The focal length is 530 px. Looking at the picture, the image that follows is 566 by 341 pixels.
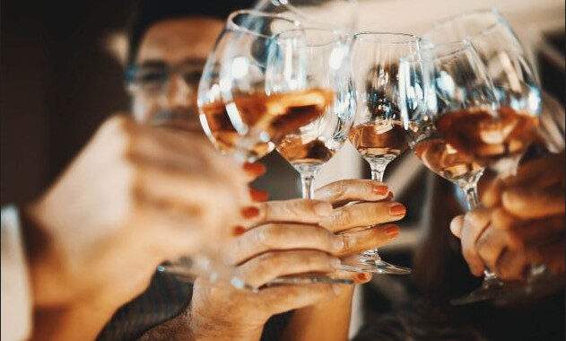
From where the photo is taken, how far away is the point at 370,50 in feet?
1.80

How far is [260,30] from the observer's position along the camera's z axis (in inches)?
18.9

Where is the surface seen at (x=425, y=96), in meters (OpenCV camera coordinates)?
(0.13, -0.07, 0.49)

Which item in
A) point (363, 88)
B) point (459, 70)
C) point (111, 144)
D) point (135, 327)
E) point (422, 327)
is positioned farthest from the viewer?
point (422, 327)

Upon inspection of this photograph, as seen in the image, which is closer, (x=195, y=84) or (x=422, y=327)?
(x=195, y=84)

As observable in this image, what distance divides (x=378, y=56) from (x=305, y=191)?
0.52ft

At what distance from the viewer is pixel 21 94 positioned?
25.5 inches

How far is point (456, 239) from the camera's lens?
857 mm

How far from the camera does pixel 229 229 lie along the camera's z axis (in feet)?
1.45

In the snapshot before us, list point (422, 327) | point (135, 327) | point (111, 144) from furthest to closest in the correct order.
point (422, 327)
point (135, 327)
point (111, 144)

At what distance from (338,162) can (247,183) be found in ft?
2.67

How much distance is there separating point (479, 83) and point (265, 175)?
943mm

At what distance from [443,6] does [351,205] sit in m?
0.71

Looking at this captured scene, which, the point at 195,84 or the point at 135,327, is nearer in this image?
the point at 195,84

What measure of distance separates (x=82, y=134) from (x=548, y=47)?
2.80ft

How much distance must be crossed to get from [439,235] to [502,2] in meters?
0.47

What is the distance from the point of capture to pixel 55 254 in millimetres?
414

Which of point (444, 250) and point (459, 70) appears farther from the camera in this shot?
point (444, 250)

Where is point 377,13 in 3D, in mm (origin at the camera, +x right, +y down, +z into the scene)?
(198, -329, 1116)

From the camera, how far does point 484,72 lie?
45 cm

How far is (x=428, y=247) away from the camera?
3.51 ft

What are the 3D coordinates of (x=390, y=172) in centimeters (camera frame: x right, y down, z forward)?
(26, 1, 126)

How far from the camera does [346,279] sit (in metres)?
0.39
